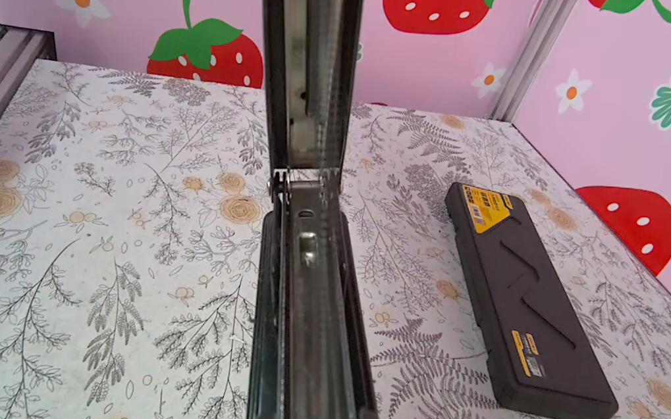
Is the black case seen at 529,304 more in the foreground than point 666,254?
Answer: Yes
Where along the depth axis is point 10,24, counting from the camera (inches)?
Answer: The depth is 21.7 inches.
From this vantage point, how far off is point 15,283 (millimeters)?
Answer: I'd say 308 millimeters.
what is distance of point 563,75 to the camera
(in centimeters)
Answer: It's about 70.4 centimeters away.
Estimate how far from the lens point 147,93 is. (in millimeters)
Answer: The depth is 530 millimeters.
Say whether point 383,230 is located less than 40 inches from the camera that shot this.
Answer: Yes
